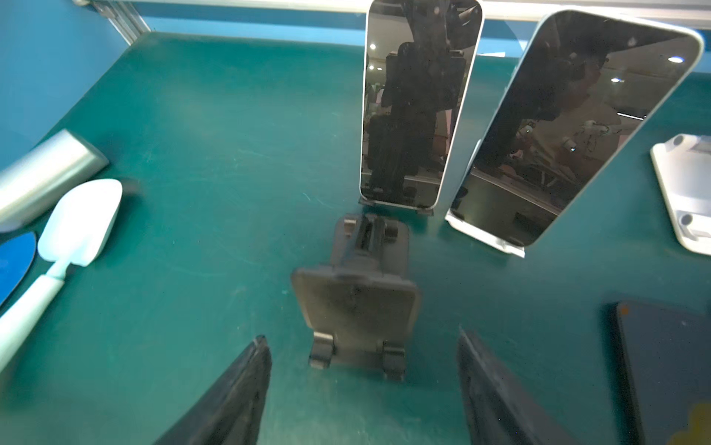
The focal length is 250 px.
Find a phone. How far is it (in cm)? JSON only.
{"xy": [420, 34], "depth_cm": 15.7}
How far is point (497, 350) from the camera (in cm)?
19.4
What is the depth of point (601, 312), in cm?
20.1
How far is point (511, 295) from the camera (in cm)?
21.0
